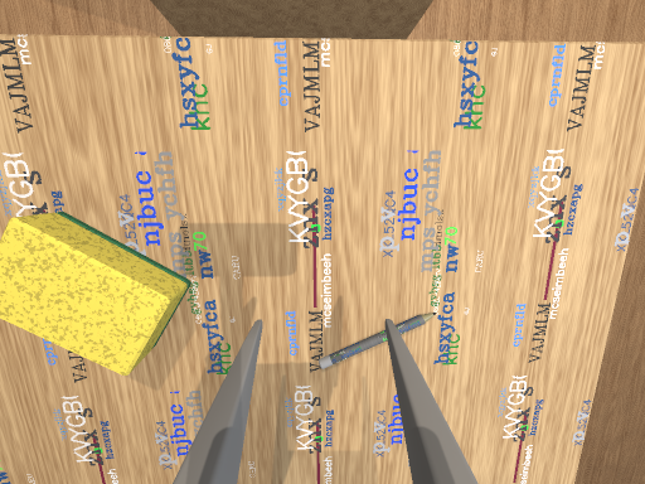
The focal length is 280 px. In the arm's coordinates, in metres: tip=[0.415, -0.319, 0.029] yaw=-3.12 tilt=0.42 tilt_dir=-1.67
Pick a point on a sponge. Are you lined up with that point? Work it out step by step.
Sponge: pixel (85, 290)
Where the gripper would land: (318, 271)
Offset right in the image ≈ -0.152 m
Offset up in the image ≈ 0.003 m
Image right, in the arm's axes = (cos(yaw), sin(yaw)) = (cos(-3.12), sin(-3.12)) = (-1.000, -0.022)
Image up, in the arm's axes = (-sin(yaw), cos(yaw)) = (0.022, -1.000)
Move = offset right * image right + offset up * image up = -0.152 * (-1.000, -0.022) + 0.003 * (0.022, -1.000) = (0.152, 0.000) m
New position = tip + move = (0.415, -0.319) + (0.152, 0.000) = (0.567, -0.319) m
Distance to move = sqrt(0.152^2 + 0.000^2) = 0.152 m
Lined up (within 0.02 m)? 0.152 >= 0.02, so no
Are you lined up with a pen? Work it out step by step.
Pen: pixel (373, 340)
Where the gripper would land: (318, 271)
Offset right in the image ≈ 0.045 m
Offset up in the image ≈ -0.059 m
Image right, in the arm's axes = (cos(yaw), sin(yaw)) = (cos(-3.12), sin(-3.12)) = (-1.000, -0.022)
Image up, in the arm's axes = (-sin(yaw), cos(yaw)) = (0.022, -1.000)
Move = offset right * image right + offset up * image up = 0.045 * (-1.000, -0.022) + (-0.059) * (0.022, -1.000) = (-0.046, 0.058) m
New position = tip + move = (0.415, -0.319) + (-0.046, 0.058) = (0.369, -0.261) m
Distance to move = sqrt((-0.046)^2 + 0.058^2) = 0.074 m
Lined up (within 0.02 m)? 0.074 >= 0.02, so no
